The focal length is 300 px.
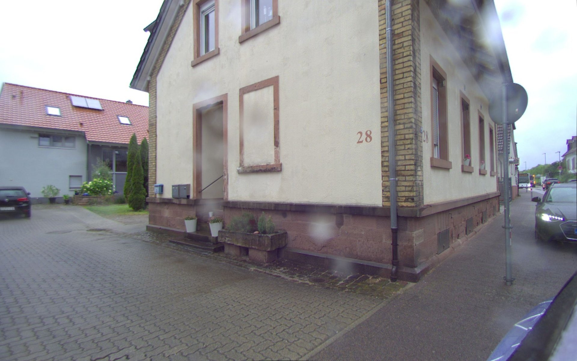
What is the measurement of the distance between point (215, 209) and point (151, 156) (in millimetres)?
3445

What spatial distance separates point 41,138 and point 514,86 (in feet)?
107

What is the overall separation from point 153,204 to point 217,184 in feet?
9.27

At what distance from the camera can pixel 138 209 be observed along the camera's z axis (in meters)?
17.2

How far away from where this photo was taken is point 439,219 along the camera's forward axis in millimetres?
5681

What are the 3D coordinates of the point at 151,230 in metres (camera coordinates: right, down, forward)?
(-4.54, 1.76, 10.18)

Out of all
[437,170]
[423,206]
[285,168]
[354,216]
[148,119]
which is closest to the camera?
[423,206]

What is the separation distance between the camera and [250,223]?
6687mm

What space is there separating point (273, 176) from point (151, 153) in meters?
5.97

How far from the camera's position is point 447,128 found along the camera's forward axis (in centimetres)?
651

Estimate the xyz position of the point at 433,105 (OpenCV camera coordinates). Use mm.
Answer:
(2792, -1288, 5605)

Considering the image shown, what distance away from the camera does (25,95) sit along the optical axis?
2561 cm

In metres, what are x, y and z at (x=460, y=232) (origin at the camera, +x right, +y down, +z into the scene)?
(4.15, 1.25, 7.03)

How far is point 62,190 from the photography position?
24268 mm

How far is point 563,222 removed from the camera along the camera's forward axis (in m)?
6.31

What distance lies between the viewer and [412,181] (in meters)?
4.69

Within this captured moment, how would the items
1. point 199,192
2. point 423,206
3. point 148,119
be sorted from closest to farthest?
1. point 423,206
2. point 199,192
3. point 148,119

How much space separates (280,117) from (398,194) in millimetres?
3017

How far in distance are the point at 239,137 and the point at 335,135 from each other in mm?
2827

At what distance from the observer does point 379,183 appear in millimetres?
5093

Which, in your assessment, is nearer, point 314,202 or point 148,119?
point 314,202

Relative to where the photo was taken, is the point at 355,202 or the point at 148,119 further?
the point at 148,119
